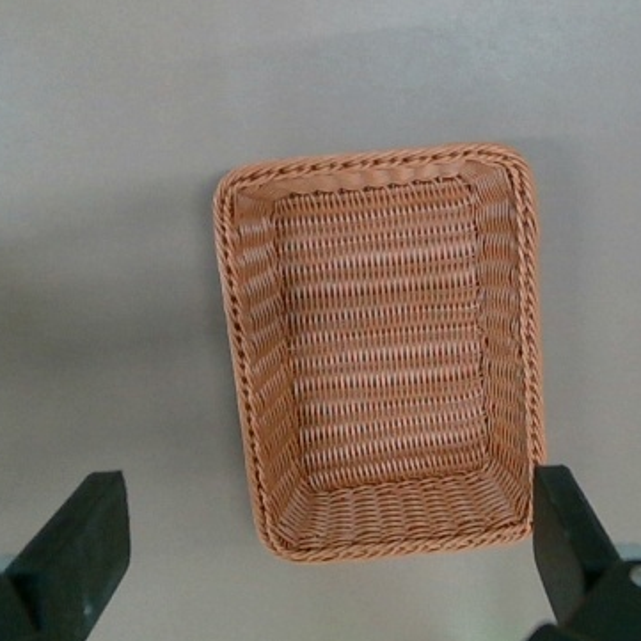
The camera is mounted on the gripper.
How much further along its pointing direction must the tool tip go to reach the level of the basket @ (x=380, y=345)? 42.0 centimeters
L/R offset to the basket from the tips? 1.8 centimeters to the right
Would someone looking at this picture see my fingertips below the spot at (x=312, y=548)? no
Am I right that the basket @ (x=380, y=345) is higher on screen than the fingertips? yes
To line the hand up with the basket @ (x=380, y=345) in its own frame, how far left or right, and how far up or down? 1.8 centimeters to the right, 8.8 centimeters down
